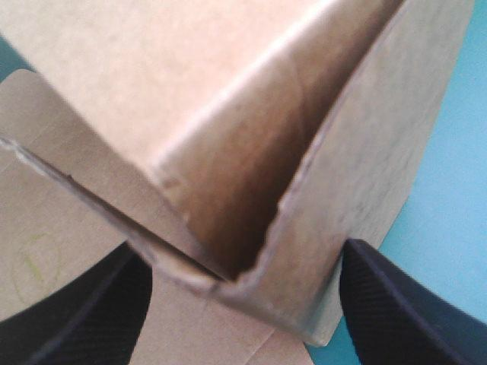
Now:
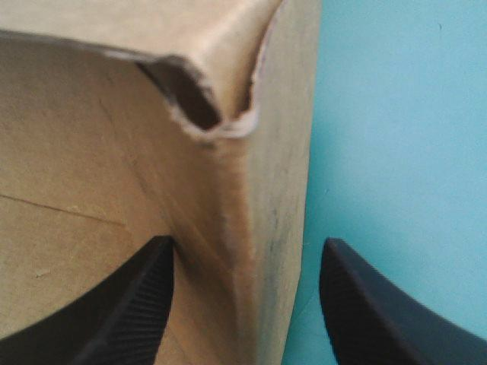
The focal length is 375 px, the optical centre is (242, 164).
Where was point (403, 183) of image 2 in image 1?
out of view
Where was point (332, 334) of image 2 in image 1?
on the gripper
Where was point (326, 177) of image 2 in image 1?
[426, 198]
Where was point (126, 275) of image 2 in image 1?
on the gripper
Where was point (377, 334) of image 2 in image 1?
on the gripper
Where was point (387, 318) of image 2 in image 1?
on the gripper
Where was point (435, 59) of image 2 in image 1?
out of view
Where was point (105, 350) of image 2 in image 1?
on the gripper
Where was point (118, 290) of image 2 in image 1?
on the gripper
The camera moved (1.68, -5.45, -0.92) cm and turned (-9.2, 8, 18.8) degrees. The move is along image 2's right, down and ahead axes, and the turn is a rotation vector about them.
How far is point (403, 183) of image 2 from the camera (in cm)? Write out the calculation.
Same point in image 1: out of view, so can't triangulate
Depth by eye ≈ 22.7 cm
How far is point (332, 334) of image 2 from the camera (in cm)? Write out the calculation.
Same point in image 1: it moves with the camera, so can't triangulate
Depth by eye ≈ 10.8 cm
